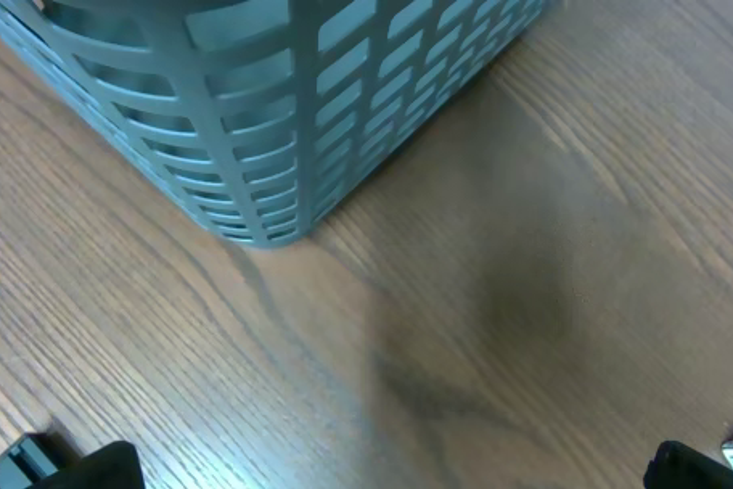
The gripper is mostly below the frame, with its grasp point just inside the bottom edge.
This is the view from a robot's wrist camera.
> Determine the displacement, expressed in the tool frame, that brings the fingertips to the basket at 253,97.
4.4 cm left, 5.4 cm up and 10.8 cm forward.
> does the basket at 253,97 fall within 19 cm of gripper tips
Yes.
